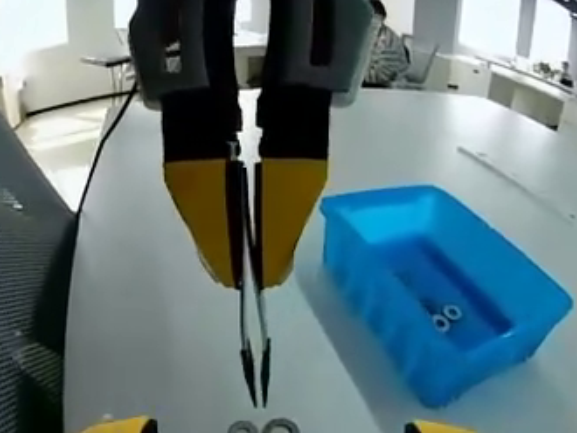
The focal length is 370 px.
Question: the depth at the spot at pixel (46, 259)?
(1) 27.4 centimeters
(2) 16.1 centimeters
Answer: (1) 27.4 centimeters

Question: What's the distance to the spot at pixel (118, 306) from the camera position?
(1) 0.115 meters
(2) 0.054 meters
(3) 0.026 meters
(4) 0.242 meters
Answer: (4) 0.242 meters

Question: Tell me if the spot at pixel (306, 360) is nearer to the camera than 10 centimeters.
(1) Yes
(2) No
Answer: (2) No

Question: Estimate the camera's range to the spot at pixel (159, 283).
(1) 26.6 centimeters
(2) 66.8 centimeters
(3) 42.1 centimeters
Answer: (1) 26.6 centimeters

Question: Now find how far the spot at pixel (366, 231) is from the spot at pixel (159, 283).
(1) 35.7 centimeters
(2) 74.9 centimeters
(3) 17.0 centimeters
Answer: (3) 17.0 centimeters

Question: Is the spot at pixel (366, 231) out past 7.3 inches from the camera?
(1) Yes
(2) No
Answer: (1) Yes

